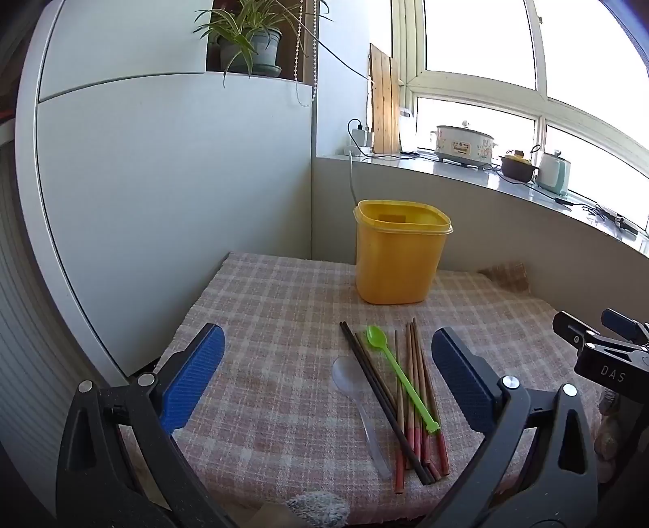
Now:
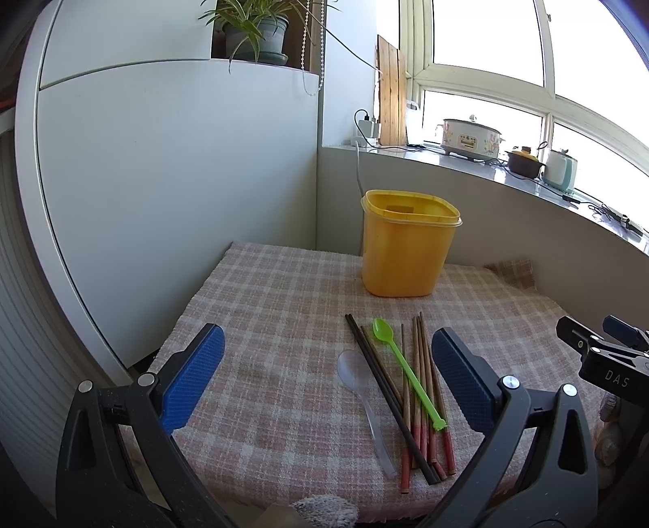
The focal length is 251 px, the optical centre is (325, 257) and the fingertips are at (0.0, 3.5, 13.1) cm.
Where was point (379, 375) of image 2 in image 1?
[373, 380]
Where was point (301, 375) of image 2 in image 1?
[298, 381]
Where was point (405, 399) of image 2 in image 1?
[399, 403]
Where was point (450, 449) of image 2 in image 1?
[444, 450]
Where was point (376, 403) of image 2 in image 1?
[370, 407]
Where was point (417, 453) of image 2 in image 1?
[411, 455]
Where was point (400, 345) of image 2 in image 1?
[394, 350]
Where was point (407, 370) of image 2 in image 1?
[401, 375]
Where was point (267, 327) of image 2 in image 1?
[264, 335]
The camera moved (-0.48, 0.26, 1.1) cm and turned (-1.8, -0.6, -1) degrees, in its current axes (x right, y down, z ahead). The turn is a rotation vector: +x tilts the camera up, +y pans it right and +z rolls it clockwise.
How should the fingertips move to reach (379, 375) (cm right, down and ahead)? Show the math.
Match in image 1: (373, 380)
Lens distortion: too large to triangulate
Estimated depth ≈ 26.6 cm
Right of the camera ≈ 6.3 cm
Down from the camera ≈ 13.9 cm
From the fingertips = (right, down, depth) − fingertips = (6.3, 13.9, 26.6) − (0.0, 3.5, 13.1) = (6.3, 10.4, 13.5) cm
Between the fingers? no
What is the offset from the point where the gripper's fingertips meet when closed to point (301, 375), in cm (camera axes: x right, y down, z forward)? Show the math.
Match in image 1: (298, 381)
Lens distortion: small
With the camera's turn undone = (298, 381) rotated by (1.8, 0.6, 1) degrees = (299, 371)
Parallax in y = 371 − 375 = -4 px, too small to triangulate
Estimated depth ≈ 27.0 cm
Right of the camera ≈ -2.8 cm
Down from the camera ≈ 13.8 cm
From the fingertips = (right, down, depth) − fingertips = (-2.8, 13.8, 27.0) − (0.0, 3.5, 13.1) = (-2.8, 10.3, 13.9) cm
Between the fingers? no
